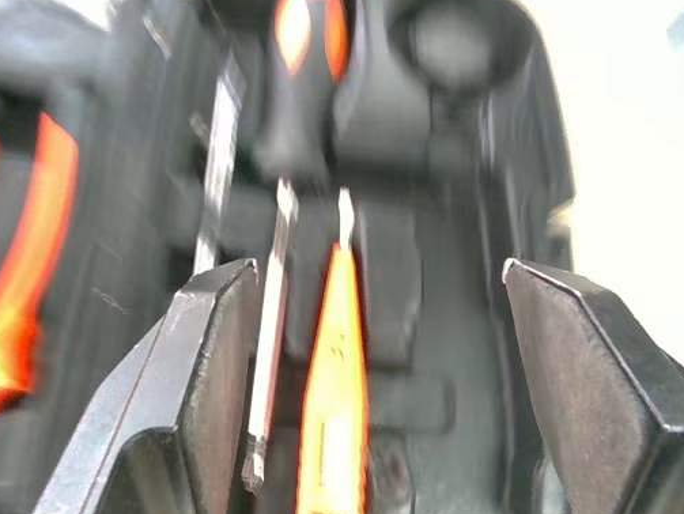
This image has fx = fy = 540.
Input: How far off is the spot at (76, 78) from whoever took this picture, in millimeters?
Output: 179 mm
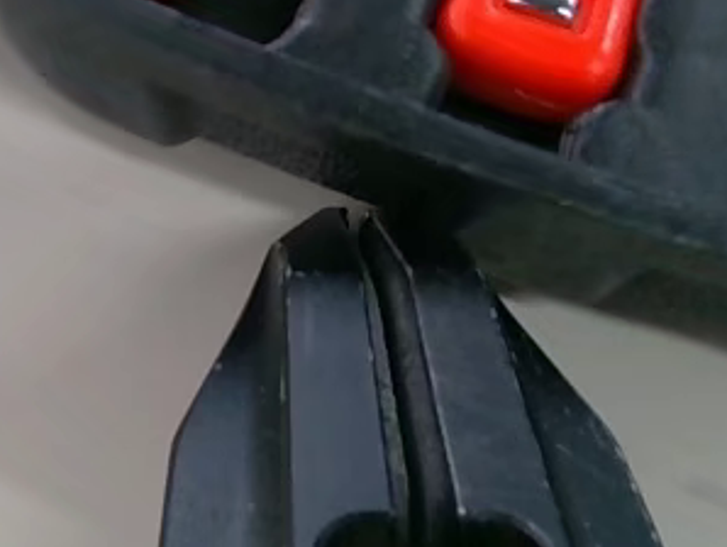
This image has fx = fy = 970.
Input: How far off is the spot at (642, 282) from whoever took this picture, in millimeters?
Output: 93 mm
